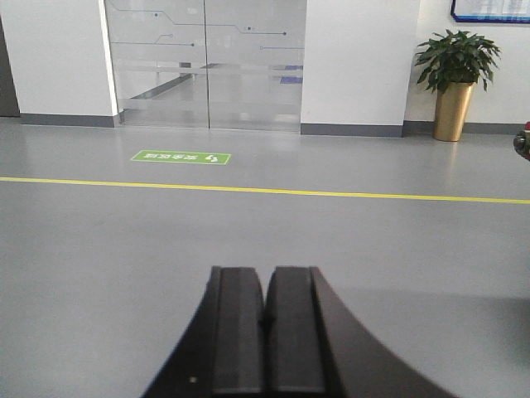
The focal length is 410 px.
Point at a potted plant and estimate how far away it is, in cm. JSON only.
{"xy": [457, 60], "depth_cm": 337.2}
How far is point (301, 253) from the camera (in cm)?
187.7
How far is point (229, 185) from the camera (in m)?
2.651
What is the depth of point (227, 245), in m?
1.932
